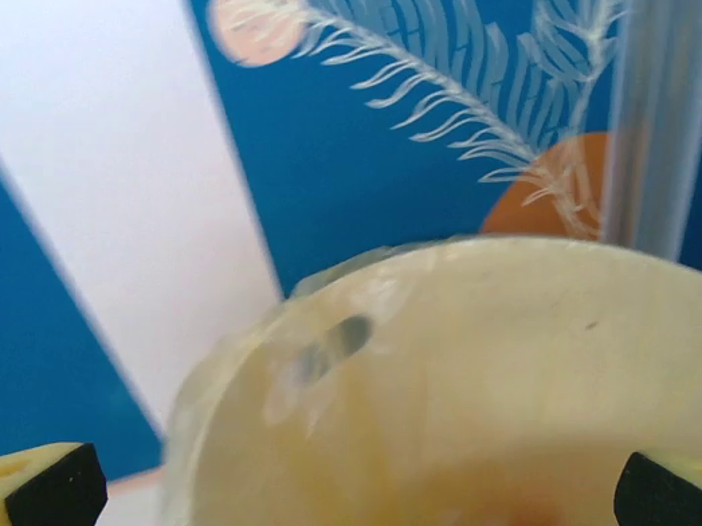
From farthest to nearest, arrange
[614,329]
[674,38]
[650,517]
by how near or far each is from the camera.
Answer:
[674,38], [614,329], [650,517]

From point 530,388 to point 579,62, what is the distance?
0.207m

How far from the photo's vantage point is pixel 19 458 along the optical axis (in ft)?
0.274

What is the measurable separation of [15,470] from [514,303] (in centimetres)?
26.7

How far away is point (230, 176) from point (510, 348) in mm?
196

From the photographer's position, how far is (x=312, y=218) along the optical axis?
345 millimetres

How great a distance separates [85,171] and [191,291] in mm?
99

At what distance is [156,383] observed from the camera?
382 millimetres

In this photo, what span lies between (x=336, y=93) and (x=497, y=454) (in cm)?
25.9

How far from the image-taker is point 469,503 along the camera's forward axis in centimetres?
38.9

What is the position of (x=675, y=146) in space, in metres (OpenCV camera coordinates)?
(0.213, -0.076, 0.346)

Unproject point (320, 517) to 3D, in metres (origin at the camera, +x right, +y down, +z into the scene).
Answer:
(-0.019, 0.154, 0.313)

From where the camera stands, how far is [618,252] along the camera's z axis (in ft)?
0.892

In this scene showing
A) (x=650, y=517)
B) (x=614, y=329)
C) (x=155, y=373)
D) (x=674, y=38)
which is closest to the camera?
(x=650, y=517)

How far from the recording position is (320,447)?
12.24 inches

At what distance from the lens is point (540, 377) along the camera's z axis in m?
0.312

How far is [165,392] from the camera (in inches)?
15.30

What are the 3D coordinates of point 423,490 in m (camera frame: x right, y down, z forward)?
(0.053, 0.166, 0.378)

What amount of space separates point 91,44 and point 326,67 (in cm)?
12.2

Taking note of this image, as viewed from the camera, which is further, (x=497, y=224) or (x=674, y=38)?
(x=497, y=224)

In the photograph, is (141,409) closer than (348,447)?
No

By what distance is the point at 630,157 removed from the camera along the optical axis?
367 millimetres

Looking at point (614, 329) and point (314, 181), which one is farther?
point (314, 181)
